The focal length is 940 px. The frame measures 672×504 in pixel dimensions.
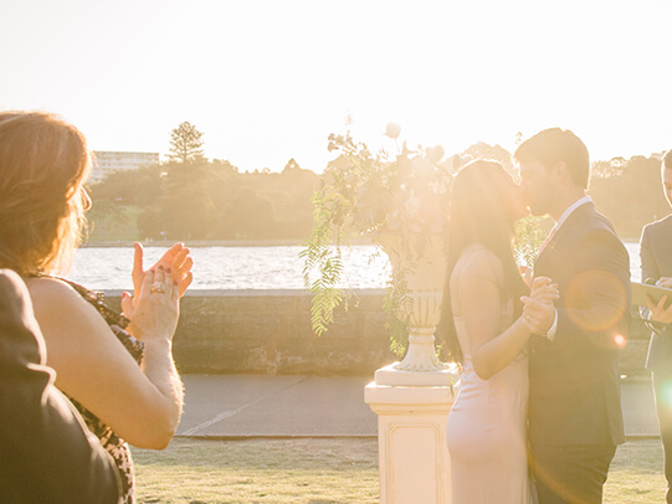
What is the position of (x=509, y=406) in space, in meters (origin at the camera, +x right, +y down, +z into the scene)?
(0.58, 0.52, 3.09)

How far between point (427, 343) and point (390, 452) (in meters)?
0.45

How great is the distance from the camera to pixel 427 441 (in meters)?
3.75

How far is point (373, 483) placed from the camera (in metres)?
6.21

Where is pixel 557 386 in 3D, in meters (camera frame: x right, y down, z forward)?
(0.74, 0.45, 3.08)

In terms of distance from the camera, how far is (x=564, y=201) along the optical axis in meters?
3.29

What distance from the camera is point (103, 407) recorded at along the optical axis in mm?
1908

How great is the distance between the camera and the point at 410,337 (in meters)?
3.93

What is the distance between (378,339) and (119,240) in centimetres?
4056

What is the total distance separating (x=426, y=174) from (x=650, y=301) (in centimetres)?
115

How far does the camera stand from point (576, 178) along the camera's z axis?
3289mm

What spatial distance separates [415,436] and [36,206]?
83.1 inches

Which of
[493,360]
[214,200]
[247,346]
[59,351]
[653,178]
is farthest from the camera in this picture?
[214,200]

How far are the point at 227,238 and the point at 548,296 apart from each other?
4078 centimetres

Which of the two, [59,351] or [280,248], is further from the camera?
[280,248]

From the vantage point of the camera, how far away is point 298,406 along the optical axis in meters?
9.08

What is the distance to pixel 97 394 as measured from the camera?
74.7 inches

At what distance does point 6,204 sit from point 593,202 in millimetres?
1956

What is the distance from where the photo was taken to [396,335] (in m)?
4.10

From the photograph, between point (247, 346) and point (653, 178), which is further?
point (653, 178)

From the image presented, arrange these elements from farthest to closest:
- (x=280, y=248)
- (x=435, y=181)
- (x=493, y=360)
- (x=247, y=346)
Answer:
(x=280, y=248), (x=247, y=346), (x=435, y=181), (x=493, y=360)

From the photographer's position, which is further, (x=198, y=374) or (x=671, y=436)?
(x=198, y=374)

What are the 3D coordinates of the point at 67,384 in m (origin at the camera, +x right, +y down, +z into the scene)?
(-0.47, 0.24, 1.88)
